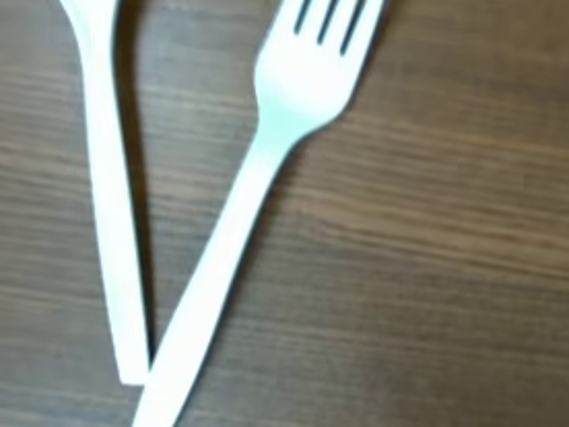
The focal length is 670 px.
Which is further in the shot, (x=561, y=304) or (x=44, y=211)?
(x=44, y=211)

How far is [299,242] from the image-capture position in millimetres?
193

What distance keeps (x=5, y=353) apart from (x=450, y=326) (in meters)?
0.14

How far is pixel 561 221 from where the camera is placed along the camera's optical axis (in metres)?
0.18

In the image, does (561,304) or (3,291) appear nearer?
(561,304)

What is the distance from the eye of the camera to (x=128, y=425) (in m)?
0.21

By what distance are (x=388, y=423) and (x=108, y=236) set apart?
98 millimetres

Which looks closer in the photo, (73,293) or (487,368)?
(487,368)

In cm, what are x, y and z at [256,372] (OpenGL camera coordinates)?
(-0.8, -4.8, -19.9)

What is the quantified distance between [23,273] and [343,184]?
0.10 meters

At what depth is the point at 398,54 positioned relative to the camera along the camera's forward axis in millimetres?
182

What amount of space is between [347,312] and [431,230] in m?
0.03

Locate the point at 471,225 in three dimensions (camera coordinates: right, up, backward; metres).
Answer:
(0.052, -0.004, -0.182)

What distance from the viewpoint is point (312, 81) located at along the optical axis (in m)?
0.18

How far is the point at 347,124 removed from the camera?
0.612 feet

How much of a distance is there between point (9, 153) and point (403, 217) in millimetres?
120

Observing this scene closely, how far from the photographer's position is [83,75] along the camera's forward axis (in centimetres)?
19.2

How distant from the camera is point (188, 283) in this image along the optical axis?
0.657 feet

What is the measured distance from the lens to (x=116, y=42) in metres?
0.20

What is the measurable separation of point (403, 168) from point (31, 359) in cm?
13.0

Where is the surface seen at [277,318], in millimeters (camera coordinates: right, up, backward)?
(-2, -31, -196)
